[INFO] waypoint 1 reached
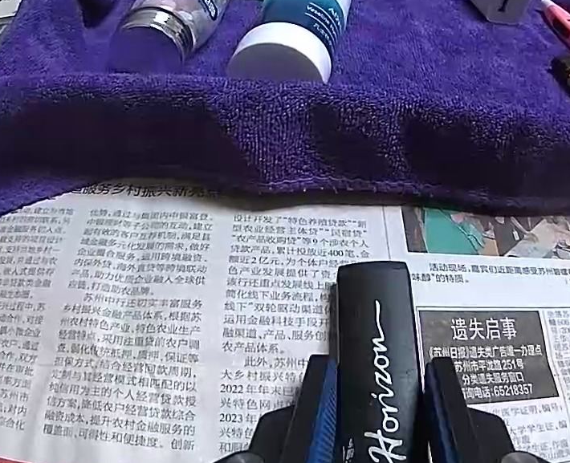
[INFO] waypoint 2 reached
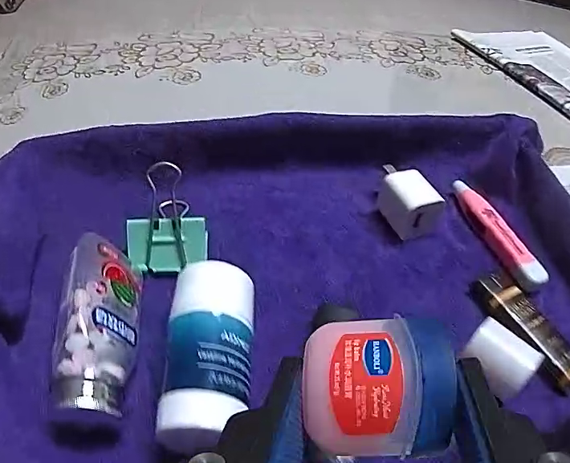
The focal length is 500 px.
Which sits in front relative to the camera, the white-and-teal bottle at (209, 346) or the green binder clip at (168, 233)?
white-and-teal bottle
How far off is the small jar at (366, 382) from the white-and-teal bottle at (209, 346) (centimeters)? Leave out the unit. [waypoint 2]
9.2
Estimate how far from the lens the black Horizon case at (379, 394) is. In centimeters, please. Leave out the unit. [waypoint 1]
10.9
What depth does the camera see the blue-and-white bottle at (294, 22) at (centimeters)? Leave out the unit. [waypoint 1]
16.2
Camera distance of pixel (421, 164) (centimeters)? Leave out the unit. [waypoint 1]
15.2
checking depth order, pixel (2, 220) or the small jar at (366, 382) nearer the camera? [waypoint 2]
small jar at (366, 382)
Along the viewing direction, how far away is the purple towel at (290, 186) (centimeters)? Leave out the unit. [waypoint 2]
29.7
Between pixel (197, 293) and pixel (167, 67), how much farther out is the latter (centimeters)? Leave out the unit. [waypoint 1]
3.9
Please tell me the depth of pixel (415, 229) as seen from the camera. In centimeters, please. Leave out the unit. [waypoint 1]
15.8
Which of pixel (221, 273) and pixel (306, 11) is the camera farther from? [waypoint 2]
pixel (306, 11)
